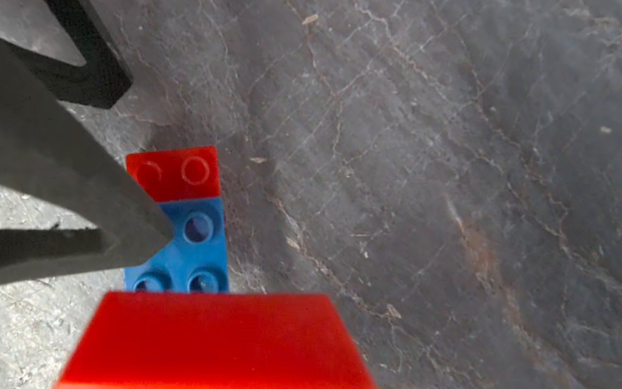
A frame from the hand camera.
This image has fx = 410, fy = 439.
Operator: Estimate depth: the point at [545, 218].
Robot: 18.7 centimeters
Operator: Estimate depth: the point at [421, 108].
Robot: 17.5 centimeters
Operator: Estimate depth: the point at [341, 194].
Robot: 16.8 centimeters
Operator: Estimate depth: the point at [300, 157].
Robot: 16.4 centimeters
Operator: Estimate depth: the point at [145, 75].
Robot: 14.9 centimeters
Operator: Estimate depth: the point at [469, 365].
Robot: 18.1 centimeters
